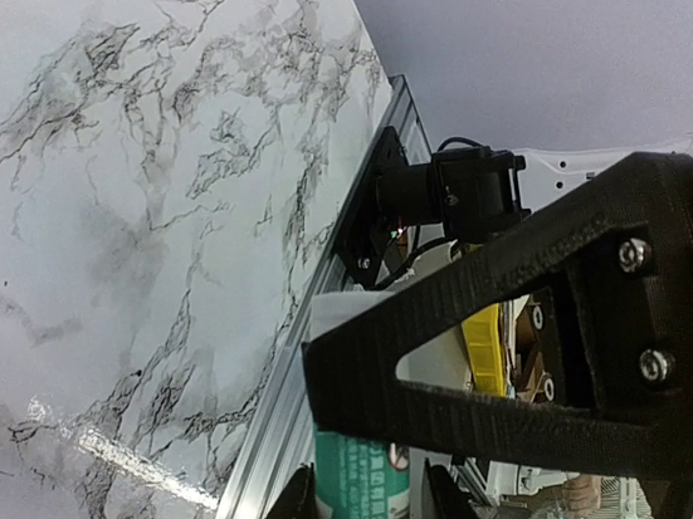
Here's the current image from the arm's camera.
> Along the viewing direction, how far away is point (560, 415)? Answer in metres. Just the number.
0.061
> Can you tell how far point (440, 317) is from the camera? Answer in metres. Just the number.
0.071
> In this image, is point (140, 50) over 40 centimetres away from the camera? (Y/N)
N
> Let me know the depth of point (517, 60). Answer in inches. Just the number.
19.0
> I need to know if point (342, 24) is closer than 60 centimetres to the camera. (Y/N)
Y
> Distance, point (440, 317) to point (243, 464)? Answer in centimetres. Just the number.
22.4
